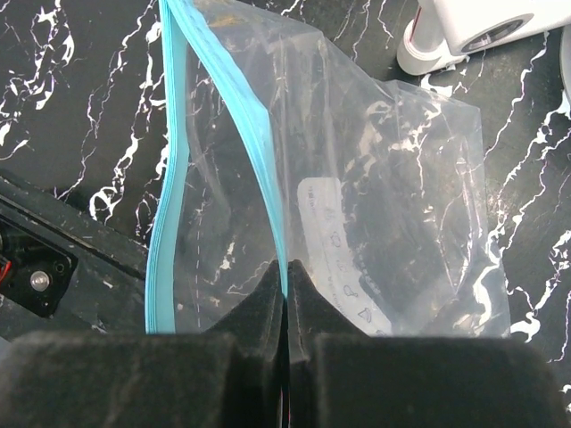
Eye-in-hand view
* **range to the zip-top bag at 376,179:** 0.331 m
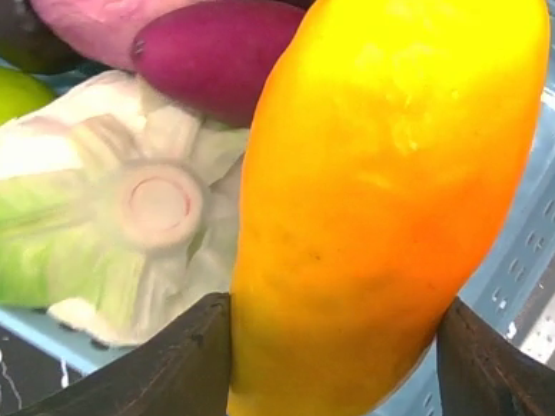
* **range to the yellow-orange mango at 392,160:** 0.102 m
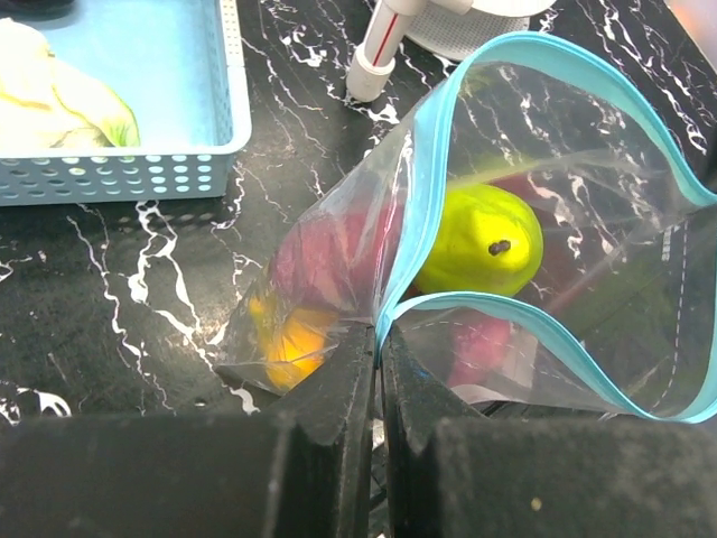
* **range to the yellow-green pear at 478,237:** 0.223 m
